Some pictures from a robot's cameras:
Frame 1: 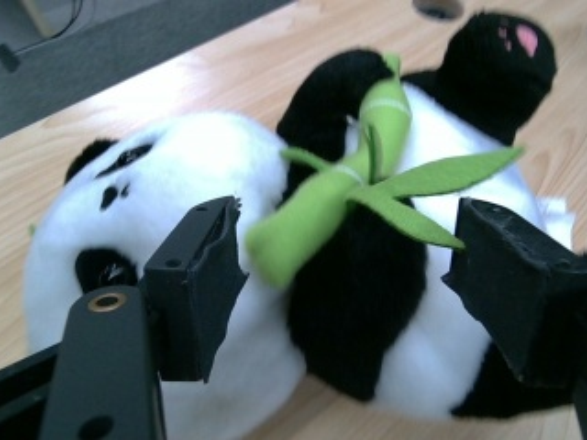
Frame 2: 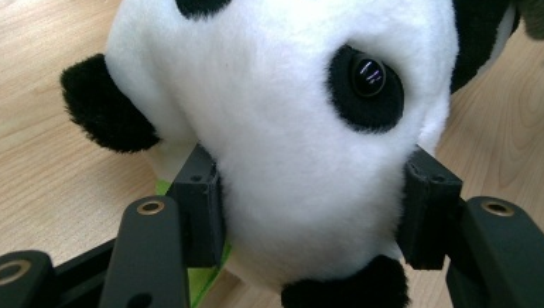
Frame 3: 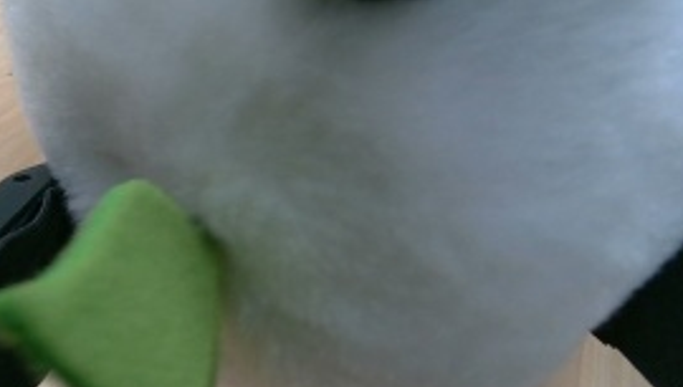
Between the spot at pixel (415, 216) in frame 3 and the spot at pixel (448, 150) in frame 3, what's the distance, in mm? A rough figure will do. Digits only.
8
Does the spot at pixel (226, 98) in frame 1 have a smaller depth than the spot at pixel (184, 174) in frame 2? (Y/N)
N.
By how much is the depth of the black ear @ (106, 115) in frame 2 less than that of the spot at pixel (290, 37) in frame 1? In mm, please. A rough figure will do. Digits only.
232
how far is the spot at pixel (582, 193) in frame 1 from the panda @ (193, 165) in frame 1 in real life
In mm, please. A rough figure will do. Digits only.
262
